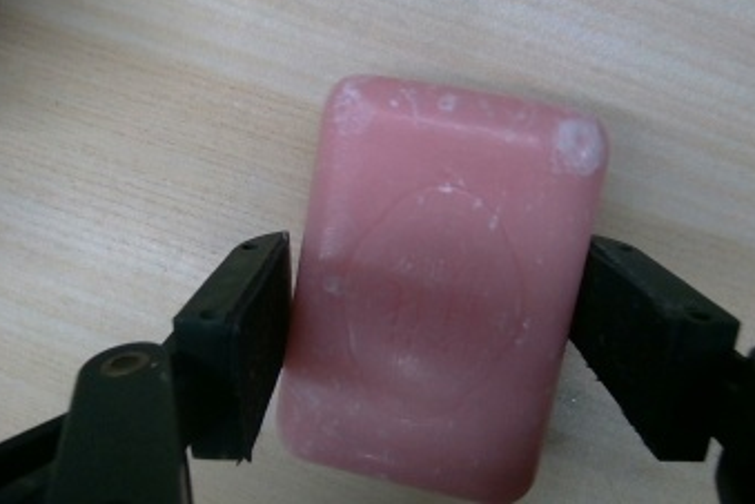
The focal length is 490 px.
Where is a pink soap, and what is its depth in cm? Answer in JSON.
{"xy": [459, 172], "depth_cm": 7.6}
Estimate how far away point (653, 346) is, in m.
0.070
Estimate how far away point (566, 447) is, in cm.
11.9
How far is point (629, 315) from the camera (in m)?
0.075
